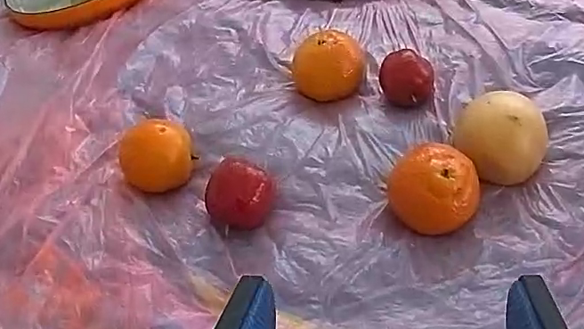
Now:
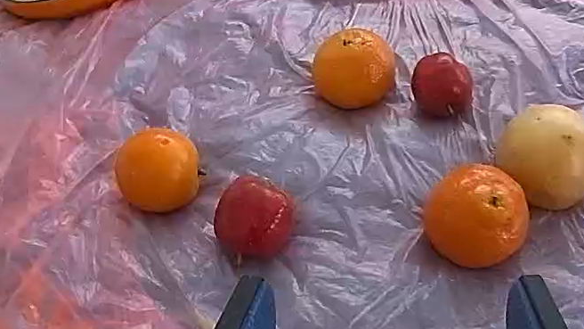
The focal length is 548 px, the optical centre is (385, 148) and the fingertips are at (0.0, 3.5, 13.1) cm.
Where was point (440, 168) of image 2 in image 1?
[403, 148]
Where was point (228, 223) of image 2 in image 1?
[216, 196]
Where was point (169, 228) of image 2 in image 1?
[166, 205]
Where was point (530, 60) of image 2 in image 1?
[488, 54]
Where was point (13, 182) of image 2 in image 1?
[29, 168]
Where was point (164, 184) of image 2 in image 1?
[162, 166]
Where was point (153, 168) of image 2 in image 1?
[152, 153]
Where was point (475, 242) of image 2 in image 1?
[430, 210]
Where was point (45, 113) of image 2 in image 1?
[56, 110]
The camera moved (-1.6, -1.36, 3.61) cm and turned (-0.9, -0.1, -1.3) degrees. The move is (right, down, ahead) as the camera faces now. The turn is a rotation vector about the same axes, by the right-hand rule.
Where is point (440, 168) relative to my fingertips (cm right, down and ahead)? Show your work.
In image 1: (403, 148)
Lens distortion: small
Corrected for the turn = (403, 148) rotated by (0.9, 0.1, 1.3) degrees = (404, 140)
Shift in x = 404 - 440 = -36 px
Pixels from centre = 404 - 385 = 19 px
Depth = (focal length * move right - pixels from centre * move ahead) / shift = (548 * (-1.6) - 19 * 3.61) / (-36) = (-876.8 - 68.59) / (-36) = -945.39 / (-36) = 26.3 cm
Right of the camera = (x - centre x) * depth / focal length = (440 - 385) * 26.3 / 548 = 2.6 cm
Down from the camera = (y - centre y) * depth / focal length = (168 - 148) * 26.3 / 548 = 1.0 cm
Offset = (right, down, depth) - fingertips = (2.6, 1.0, 26.3) - (0.0, 3.5, 13.1) = (2.6, -2.5, 13.2) cm
Would closing now pinch that exact spot? no
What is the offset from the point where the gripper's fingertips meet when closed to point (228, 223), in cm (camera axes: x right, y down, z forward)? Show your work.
In image 1: (216, 196)
Lens distortion: small
Corrected for the turn = (216, 196) rotated by (0.9, 0.1, 1.3) degrees = (216, 183)
Shift in y = 183 - 223 = -40 px
Pixels from centre = 183 - 148 = 35 px
Depth = (focal length * move down - pixels from centre * move ahead) / shift = (548 * (-1.36) - 35 * 3.61) / (-40) = (-745.28 - 126.35) / (-40) = -871.63 / (-40) = 21.8 cm
Right of the camera: about -6.5 cm
Down from the camera: about 3.1 cm
Offset = (right, down, depth) - fingertips = (-6.5, 3.1, 21.8) - (0.0, 3.5, 13.1) = (-6.5, -0.4, 8.7) cm
Would closing now pinch that exact spot? no
